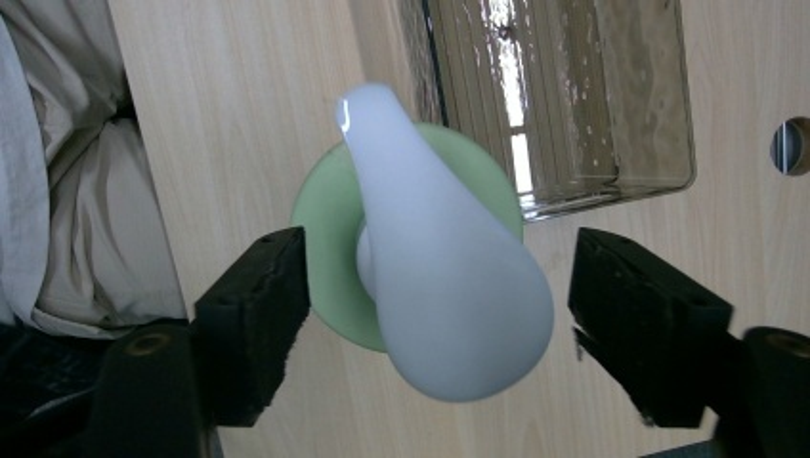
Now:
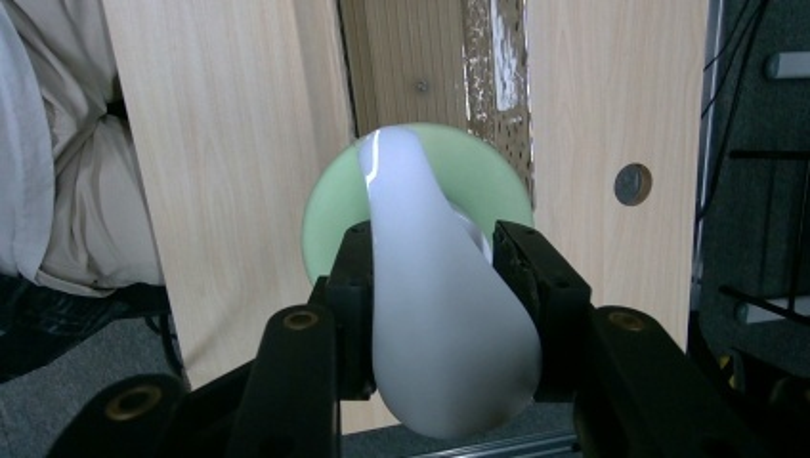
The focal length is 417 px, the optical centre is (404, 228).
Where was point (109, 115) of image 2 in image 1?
[122, 117]
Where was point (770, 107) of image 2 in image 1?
out of view
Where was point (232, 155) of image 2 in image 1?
[265, 141]
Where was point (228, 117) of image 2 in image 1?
[258, 92]
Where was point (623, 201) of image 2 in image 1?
[784, 169]
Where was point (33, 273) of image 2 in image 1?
[28, 313]
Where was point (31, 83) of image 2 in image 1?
[13, 65]
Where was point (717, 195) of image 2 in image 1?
out of view
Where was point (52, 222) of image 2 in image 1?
[48, 244]
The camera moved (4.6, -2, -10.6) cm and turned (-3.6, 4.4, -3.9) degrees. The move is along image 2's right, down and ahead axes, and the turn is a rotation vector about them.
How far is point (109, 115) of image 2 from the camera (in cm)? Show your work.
Same point in image 1: (122, 117)
Lens distortion: small
With the camera's turn undone = (122, 117) rotated by (3.6, -4.4, 3.9) degrees = (76, 59)
Disparity in y = 59 - 115 = -56 px
Pixels from centre = 59 - 228 = -169 px
Depth = (focal length * move down - pixels from centre * move ahead) / disparity = (417 * (-2) - (-169) * (-10.6)) / (-56) = (-834 - 1791.4) / (-56) = -2625.4 / (-56) = 46.9 cm
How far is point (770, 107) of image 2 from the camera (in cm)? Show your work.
Same point in image 1: out of view, so can't triangulate
Depth ≈ 122.5 cm
